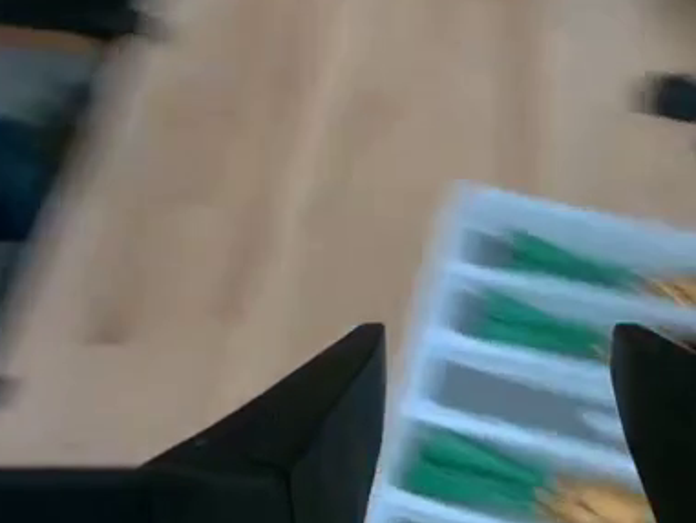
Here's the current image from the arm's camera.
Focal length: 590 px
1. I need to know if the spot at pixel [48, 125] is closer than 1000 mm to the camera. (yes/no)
yes
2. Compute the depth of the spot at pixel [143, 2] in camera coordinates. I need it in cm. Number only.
66
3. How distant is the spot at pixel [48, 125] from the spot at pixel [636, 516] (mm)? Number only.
606
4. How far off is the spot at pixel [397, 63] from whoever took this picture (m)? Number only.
0.59
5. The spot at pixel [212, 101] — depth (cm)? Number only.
59
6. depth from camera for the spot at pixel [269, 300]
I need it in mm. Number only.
500
